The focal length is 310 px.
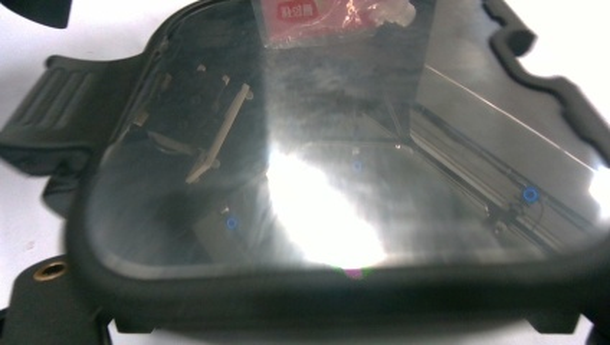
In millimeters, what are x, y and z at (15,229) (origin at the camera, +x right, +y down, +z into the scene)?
(-136, 26, 147)

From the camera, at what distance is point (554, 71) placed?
0.176 m

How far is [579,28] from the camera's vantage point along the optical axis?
19.5 centimetres

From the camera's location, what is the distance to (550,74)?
17.5 centimetres

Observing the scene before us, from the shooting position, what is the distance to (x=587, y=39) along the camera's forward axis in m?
0.188

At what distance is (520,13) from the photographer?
21.2 cm

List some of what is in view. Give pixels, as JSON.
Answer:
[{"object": "lid", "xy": [324, 166]}]

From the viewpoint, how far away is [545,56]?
184mm

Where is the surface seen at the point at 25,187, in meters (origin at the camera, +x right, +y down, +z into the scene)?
(-0.151, 0.008, 0.168)

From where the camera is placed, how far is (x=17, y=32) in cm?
26.5

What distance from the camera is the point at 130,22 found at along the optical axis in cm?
25.8
